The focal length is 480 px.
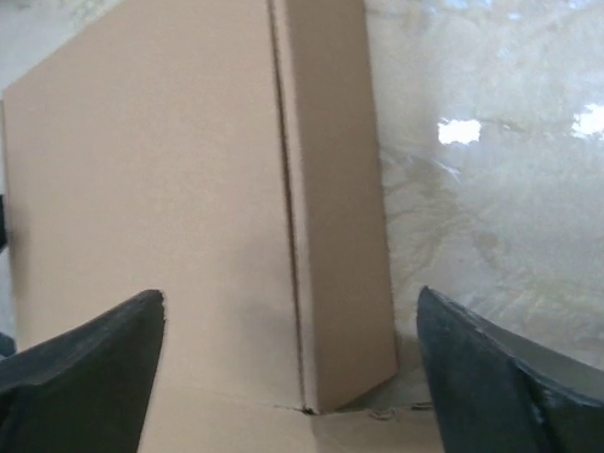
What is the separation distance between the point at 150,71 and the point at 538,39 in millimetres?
156

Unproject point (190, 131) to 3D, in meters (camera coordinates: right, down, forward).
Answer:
(-0.046, -0.039, 0.195)

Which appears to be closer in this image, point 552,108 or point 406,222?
point 552,108

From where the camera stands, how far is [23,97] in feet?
0.99

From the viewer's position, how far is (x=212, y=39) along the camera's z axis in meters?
0.18

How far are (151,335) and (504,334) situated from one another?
0.09 meters

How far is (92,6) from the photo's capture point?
0.36 meters

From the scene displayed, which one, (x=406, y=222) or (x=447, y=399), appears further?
(x=406, y=222)

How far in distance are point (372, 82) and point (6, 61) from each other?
1.410 ft

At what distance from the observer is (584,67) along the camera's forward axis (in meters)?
0.16

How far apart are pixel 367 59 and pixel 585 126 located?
9.1cm

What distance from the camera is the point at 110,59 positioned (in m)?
0.23

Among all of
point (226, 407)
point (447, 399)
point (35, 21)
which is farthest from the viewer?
point (35, 21)

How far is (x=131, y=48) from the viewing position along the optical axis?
0.723ft

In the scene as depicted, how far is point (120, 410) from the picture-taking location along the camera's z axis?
0.357 ft

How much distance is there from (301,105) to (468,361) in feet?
0.34

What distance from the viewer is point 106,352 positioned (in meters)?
0.10

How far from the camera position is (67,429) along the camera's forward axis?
8.3 centimetres

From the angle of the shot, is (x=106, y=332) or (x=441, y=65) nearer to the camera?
(x=106, y=332)

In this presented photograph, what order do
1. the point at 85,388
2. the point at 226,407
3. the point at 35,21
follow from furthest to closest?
the point at 35,21 → the point at 226,407 → the point at 85,388

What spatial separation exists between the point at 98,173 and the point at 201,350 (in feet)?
0.37

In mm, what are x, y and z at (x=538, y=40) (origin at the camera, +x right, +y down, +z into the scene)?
(83, -66, 170)

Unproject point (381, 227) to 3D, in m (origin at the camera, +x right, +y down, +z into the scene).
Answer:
(0.034, 0.001, 0.206)
